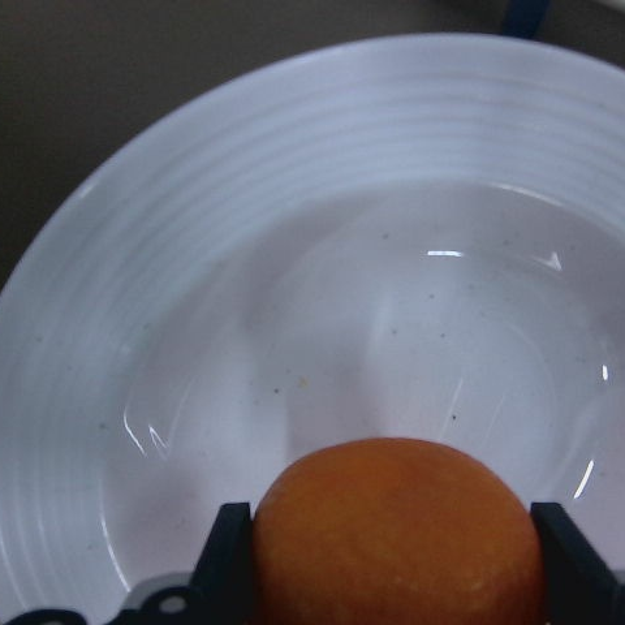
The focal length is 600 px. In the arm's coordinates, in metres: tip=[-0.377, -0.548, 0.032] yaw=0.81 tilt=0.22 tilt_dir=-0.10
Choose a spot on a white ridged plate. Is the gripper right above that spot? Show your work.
White ridged plate: at (77, 392)
Going straight down, the gripper lands at: (371, 487)
Gap right in the image: about -0.073 m
Gap up in the image: about 0.044 m
Image right, in the arm's axes = (cos(yaw), sin(yaw)) = (cos(0.81), sin(0.81)) = (0.689, 0.724)
Image up, in the arm's axes = (-sin(yaw), cos(yaw)) = (-0.724, 0.689)
Move = gap right * image right + gap up * image up = -0.073 * (0.689, 0.724) + 0.044 * (-0.724, 0.689) = (-0.082, -0.023) m
New position = tip + move = (-0.377, -0.548) + (-0.082, -0.023) = (-0.459, -0.571) m
Length of the move = sqrt((-0.082)^2 + (-0.023)^2) = 0.085 m
Lined up (within 0.02 m)? 0.085 >= 0.02, so no
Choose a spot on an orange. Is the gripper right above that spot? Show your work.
Orange: at (395, 534)
Going straight down, the gripper lands at: (371, 487)
Gap right in the image: about -0.004 m
Gap up in the image: about 0.023 m (as if seen from straight overhead; perspective puts the point's pixel below the landing spot)
Image right, in the arm's axes = (cos(yaw), sin(yaw)) = (cos(0.81), sin(0.81)) = (0.689, 0.724)
Image up, in the arm's axes = (-sin(yaw), cos(yaw)) = (-0.724, 0.689)
Move = gap right * image right + gap up * image up = -0.004 * (0.689, 0.724) + 0.023 * (-0.724, 0.689) = (-0.019, 0.013) m
New position = tip + move = (-0.377, -0.548) + (-0.019, 0.013) = (-0.396, -0.535) m
Length of the move = sqrt((-0.019)^2 + 0.013^2) = 0.023 m
Lined up (within 0.02 m)? 0.023 >= 0.02, so no
